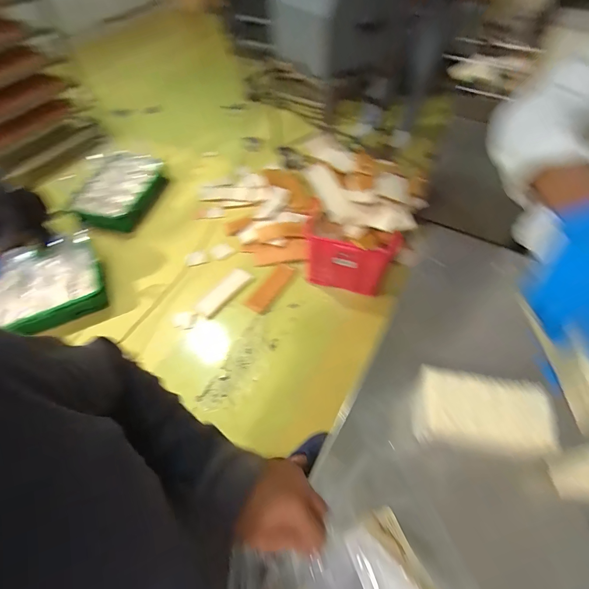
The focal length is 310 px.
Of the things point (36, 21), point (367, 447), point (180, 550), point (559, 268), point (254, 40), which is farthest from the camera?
point (254, 40)

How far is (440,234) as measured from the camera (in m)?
1.347

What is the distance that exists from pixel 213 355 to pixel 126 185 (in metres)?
1.320

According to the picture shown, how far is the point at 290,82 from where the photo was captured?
2.252m

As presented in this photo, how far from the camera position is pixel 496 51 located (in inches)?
37.91

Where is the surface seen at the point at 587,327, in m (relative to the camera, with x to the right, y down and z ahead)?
(0.329, 0.037, 0.352)

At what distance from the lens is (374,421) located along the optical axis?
56.1 cm

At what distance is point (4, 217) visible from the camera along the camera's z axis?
1760 mm

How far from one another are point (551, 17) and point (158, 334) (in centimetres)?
195.0

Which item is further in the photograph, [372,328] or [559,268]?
[372,328]

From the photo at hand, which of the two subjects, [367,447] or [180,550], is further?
[367,447]

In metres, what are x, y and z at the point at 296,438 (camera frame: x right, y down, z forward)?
(0.008, 0.601, 1.306)

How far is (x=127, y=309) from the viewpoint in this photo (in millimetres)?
1804

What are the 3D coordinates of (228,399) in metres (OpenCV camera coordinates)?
(-0.307, 0.489, 1.461)

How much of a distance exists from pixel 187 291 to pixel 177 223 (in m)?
0.520

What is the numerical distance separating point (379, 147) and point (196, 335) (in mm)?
1725

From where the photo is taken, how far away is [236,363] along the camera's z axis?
1572 mm

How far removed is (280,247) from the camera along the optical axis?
1.924m

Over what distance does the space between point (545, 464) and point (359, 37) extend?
1.938m

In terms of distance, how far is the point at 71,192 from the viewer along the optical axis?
2.044 metres

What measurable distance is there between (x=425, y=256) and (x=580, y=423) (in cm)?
112.9

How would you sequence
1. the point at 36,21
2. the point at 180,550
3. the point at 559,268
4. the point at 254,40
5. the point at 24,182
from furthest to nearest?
the point at 254,40 > the point at 24,182 > the point at 36,21 > the point at 559,268 > the point at 180,550
